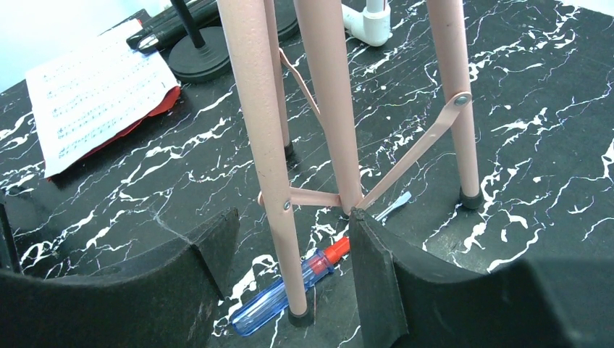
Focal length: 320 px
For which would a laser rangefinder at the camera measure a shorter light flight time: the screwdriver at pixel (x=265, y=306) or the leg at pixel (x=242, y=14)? the leg
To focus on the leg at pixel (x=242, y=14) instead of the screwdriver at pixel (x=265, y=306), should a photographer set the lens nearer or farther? nearer
